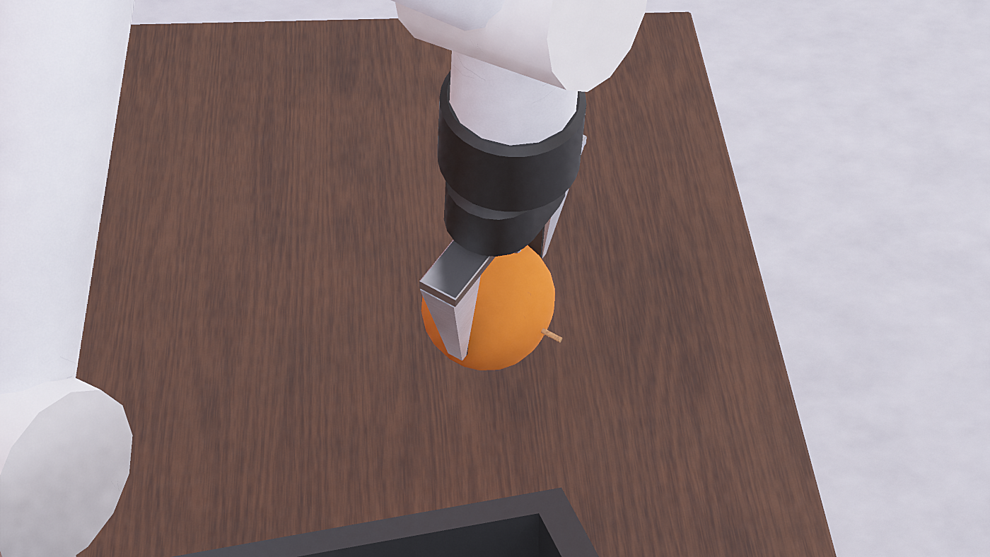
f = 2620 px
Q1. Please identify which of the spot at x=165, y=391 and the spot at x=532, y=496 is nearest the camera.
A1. The spot at x=532, y=496

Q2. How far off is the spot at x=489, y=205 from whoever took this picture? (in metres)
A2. 1.12 meters

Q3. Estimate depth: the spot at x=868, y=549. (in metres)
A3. 2.44 meters

